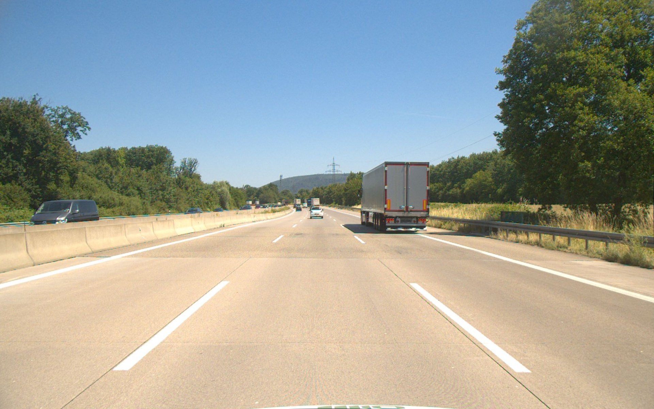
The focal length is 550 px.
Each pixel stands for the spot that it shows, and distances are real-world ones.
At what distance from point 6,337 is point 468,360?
523 centimetres

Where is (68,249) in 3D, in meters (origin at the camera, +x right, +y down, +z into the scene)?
(-7.52, 1.31, 15.67)

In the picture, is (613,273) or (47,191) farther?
(47,191)

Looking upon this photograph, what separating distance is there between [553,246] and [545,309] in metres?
13.3

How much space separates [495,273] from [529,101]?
62.8 ft

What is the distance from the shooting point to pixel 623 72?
27134mm

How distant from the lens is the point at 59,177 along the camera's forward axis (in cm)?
7690

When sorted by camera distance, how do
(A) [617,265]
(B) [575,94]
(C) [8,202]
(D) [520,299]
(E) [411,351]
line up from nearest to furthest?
(E) [411,351] → (D) [520,299] → (A) [617,265] → (B) [575,94] → (C) [8,202]

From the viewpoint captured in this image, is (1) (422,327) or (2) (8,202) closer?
(1) (422,327)

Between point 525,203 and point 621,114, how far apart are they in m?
12.0

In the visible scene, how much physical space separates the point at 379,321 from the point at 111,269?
27.2 ft

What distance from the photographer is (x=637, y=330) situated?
6.95m

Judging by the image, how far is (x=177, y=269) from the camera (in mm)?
13094

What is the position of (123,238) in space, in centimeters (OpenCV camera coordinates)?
(-769, 129, 2027)

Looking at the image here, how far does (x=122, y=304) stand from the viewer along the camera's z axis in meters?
8.49

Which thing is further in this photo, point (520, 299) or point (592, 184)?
point (592, 184)

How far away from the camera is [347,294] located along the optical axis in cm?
953

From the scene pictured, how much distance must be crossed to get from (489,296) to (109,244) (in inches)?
543

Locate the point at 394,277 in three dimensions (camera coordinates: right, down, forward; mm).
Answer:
(1355, 1582, 11961)

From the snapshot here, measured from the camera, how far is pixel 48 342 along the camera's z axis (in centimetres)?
608

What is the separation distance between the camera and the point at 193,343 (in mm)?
6173

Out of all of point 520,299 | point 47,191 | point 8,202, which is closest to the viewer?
point 520,299

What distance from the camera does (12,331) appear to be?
263 inches
